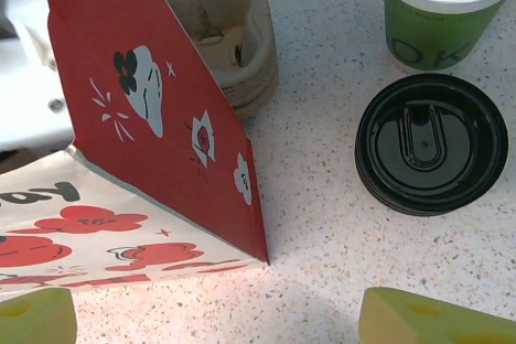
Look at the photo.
To move the black lid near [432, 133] farther from the middle of the picture, which way would it have to go, left or right?
a: right b: left
a
Would a gripper entering from the right border of the photo reach the black lid sooner than one entering from the left border?
a: yes b: no
a
